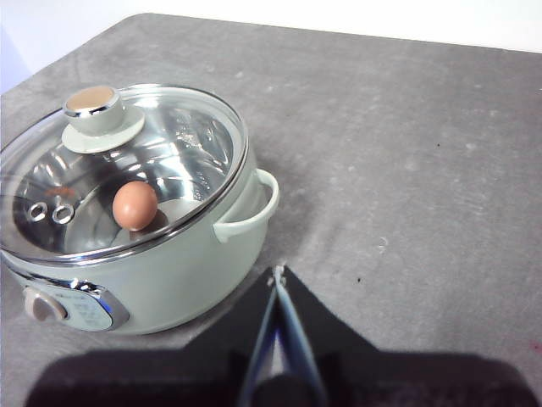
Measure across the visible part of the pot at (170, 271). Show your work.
Real size ~ 26.0 cm
Opposite edges: (139, 84), (139, 333)
Apparent size = 333 - 84 = 249 px
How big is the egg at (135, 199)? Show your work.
Real size ~ 5.1 cm
Opposite edges: (135, 181), (135, 231)
Apparent size = 231 - 181 = 50 px
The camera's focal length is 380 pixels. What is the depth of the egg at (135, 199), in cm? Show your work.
Distance from the camera = focal length * real size / apparent size = 380 * 5.1 / 50 = 38.8 cm
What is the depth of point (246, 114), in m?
0.61
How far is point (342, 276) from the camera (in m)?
0.40
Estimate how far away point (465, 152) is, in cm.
49.5
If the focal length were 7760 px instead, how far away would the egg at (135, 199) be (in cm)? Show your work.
Distance from the camera = focal length * real size / apparent size = 7760 * 5.1 / 50 = 791.5 cm
